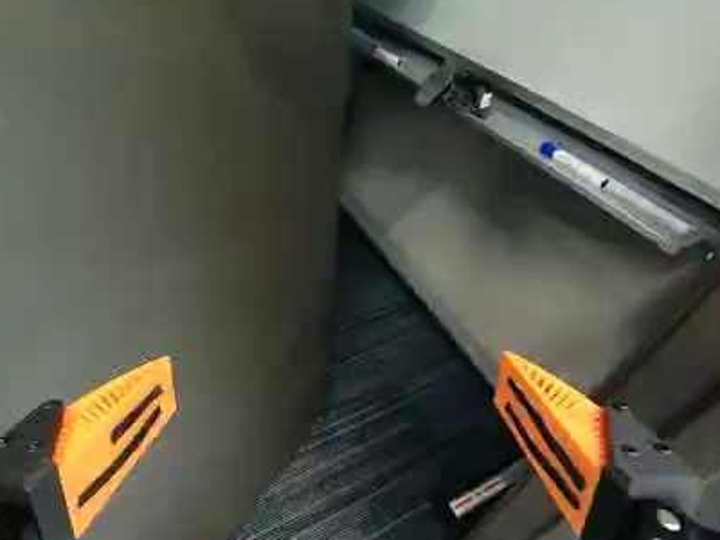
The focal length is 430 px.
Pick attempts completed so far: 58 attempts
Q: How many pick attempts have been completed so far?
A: 58 attempts
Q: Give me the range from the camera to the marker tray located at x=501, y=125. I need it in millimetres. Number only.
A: 774
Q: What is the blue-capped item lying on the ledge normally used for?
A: Writing on a whiteboard
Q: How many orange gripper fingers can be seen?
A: There are two orange gripper fingers.
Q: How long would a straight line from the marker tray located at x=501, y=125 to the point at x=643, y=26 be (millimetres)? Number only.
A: 242
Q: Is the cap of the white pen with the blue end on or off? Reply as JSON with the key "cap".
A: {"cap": "on"}
